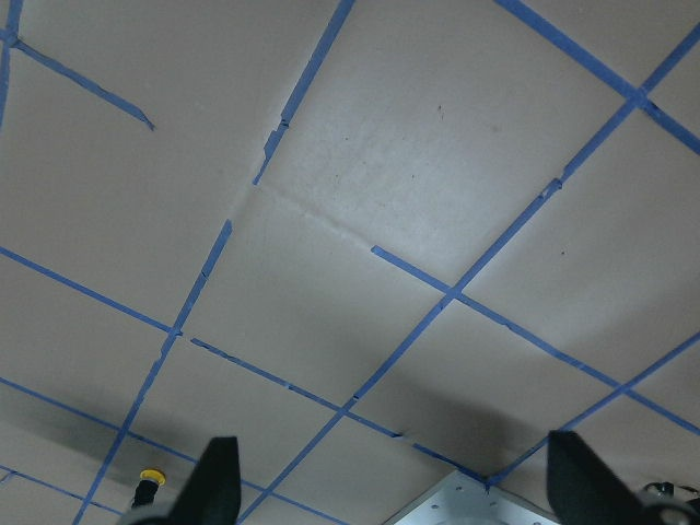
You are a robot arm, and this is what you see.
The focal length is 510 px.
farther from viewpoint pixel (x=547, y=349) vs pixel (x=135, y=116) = Pixel (x=547, y=349).
